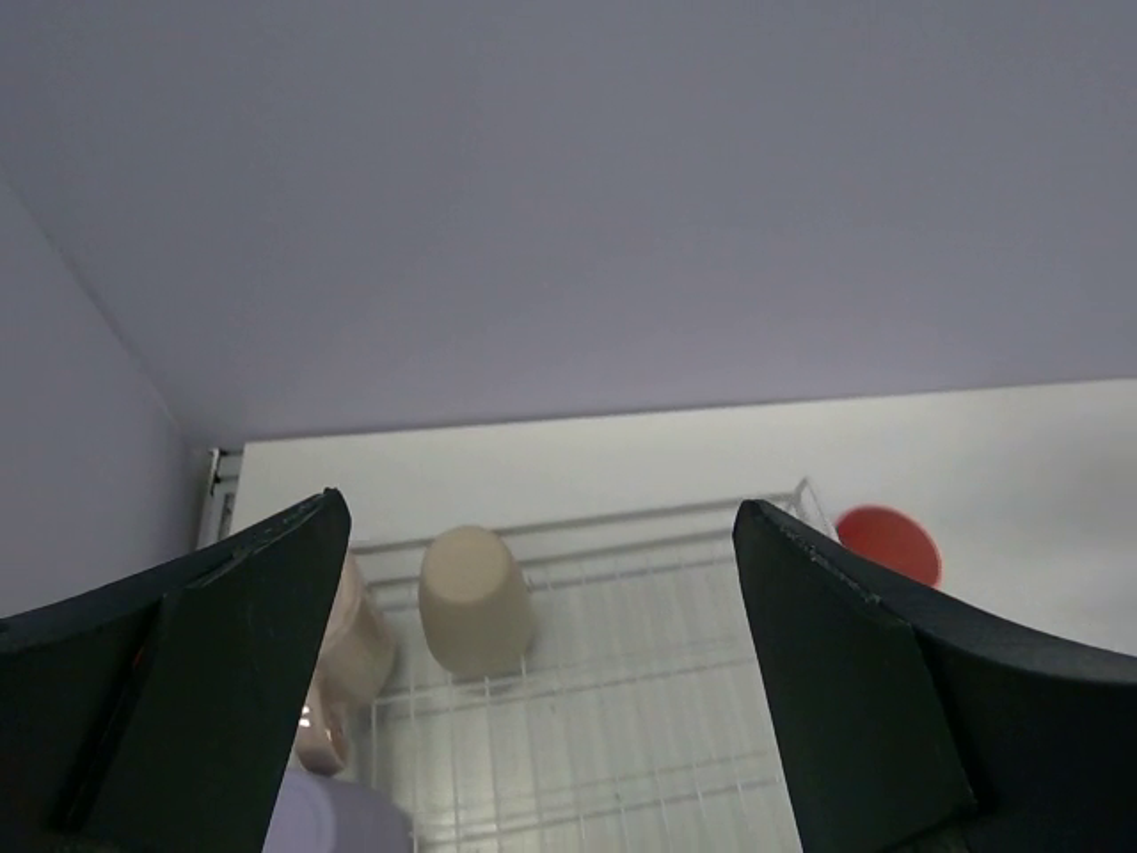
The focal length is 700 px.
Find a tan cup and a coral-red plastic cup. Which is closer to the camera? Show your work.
Tan cup: pixel (475, 608), depth ≈ 41.4 cm
Coral-red plastic cup: pixel (882, 534), depth ≈ 52.4 cm
Comparison: 41.4 < 52.4
Closer: tan cup
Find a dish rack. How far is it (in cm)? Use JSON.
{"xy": [629, 733], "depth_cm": 51.3}
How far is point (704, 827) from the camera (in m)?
0.48
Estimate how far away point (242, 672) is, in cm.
10.4
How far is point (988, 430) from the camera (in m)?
0.69
